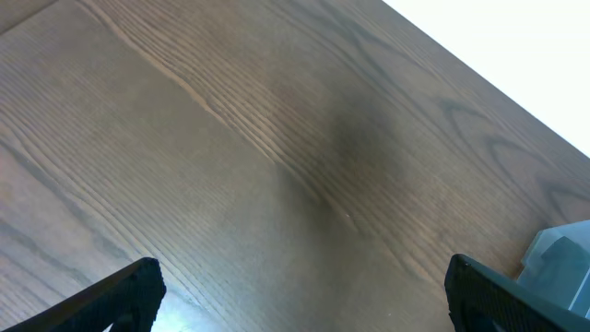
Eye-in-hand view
Prompt: please estimate depth for the spot at (413, 168)
I need it in m.
Response: ~0.43 m

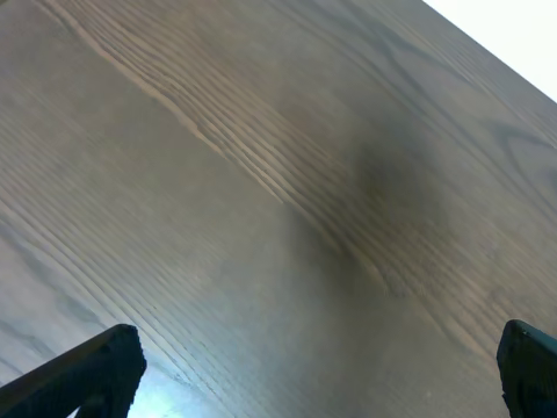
Prompt: please estimate depth for the spot at (508, 63)
I need it in m.
Response: ~0.48 m

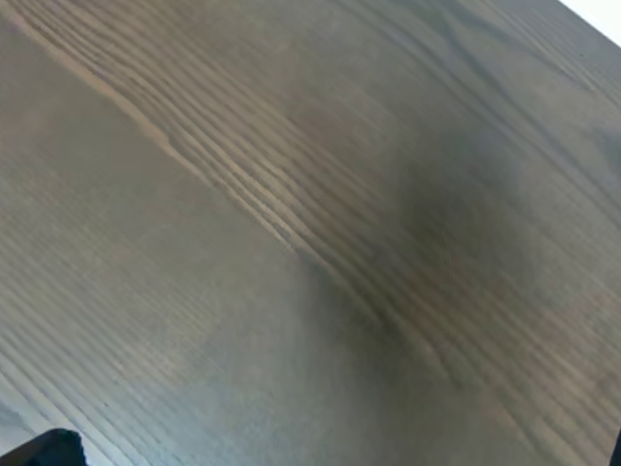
Prompt: please estimate depth for the spot at (470, 427)
I need it in m.
Response: ~0.37 m

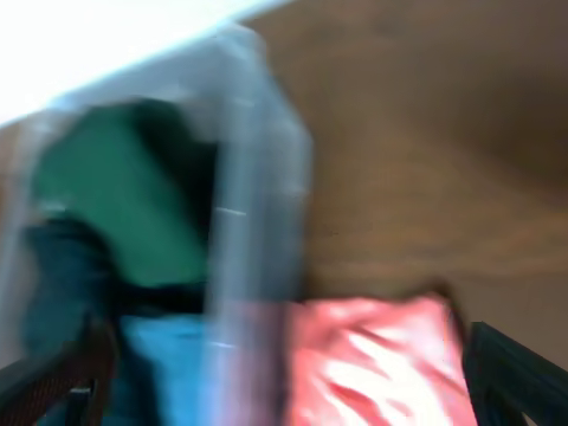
Prompt: please estimate depth for the spot at (99, 211)
I need it in m.
Response: ~0.29 m

